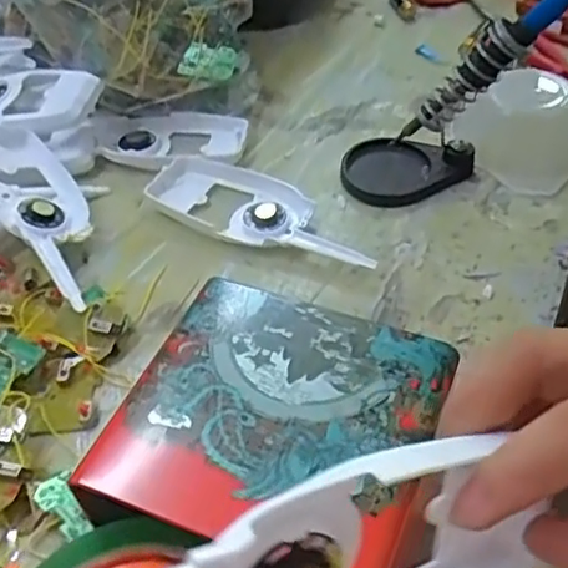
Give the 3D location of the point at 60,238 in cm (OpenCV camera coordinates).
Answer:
(-13.9, -2.9, 45.8)

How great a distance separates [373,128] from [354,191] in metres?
0.083

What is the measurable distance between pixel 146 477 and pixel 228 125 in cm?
34.8

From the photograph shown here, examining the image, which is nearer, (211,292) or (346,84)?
(211,292)

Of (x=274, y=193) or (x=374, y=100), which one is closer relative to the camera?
(x=274, y=193)

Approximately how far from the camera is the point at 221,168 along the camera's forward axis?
510 mm

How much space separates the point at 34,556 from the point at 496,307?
0.904ft

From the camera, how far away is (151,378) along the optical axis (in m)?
0.294

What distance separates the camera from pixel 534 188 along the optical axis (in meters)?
0.490

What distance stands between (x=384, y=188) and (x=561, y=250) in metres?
0.126

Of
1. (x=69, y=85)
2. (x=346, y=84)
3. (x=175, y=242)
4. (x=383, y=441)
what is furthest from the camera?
(x=346, y=84)

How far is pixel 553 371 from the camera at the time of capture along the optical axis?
20.3cm

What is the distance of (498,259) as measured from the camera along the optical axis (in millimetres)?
447

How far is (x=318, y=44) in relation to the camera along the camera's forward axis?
671 millimetres

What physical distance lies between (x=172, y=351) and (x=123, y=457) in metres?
0.049

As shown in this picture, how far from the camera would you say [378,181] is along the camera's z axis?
0.498m

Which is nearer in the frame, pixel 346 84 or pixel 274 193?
pixel 274 193

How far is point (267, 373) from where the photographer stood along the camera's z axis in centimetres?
29.0

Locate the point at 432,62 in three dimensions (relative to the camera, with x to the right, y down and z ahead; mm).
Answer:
(131, -195, 616)

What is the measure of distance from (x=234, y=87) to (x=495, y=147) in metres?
0.210

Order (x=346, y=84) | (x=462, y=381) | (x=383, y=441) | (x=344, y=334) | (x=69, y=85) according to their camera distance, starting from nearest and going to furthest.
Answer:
1. (x=462, y=381)
2. (x=383, y=441)
3. (x=344, y=334)
4. (x=69, y=85)
5. (x=346, y=84)

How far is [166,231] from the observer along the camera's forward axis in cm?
49.2

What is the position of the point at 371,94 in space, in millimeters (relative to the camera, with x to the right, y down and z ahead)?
(73, -157, 583)
